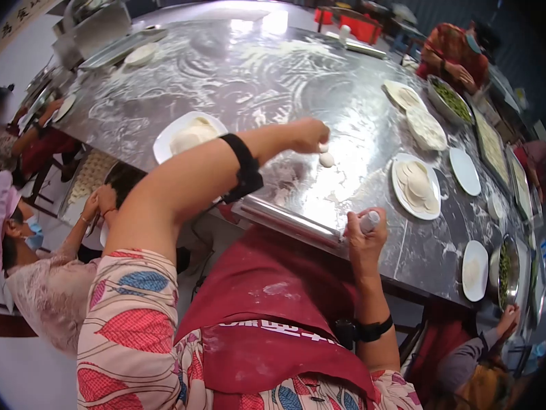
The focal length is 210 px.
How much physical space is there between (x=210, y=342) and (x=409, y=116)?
726 millimetres

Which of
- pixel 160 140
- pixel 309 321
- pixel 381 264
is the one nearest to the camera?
pixel 309 321

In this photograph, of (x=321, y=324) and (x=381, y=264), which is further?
(x=381, y=264)

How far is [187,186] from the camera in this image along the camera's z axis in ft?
0.63

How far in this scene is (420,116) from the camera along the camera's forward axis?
1.702 ft

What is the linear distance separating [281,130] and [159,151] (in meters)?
0.32

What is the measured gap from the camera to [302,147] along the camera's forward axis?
1.096 feet

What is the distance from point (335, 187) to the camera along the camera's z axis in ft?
1.50

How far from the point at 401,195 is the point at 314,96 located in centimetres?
37.0

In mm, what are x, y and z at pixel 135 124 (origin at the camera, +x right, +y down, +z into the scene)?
(-407, -246, 493)

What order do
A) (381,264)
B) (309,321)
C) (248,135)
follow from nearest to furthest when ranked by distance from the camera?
(248,135), (309,321), (381,264)

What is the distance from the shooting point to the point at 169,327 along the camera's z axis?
138 millimetres

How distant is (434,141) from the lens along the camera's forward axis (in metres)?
0.48

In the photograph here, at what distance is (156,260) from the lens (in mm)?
159

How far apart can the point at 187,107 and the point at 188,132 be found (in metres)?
0.13

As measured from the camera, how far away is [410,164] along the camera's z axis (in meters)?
0.47

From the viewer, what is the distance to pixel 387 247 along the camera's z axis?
0.42 meters

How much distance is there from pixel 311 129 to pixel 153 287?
0.31 metres

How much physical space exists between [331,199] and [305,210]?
0.07 m

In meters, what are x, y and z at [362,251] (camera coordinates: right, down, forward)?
(0.148, 0.076, 0.318)

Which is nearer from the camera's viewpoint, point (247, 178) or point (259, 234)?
point (247, 178)

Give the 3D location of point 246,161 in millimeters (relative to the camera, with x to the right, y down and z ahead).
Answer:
(-33, -55, 260)
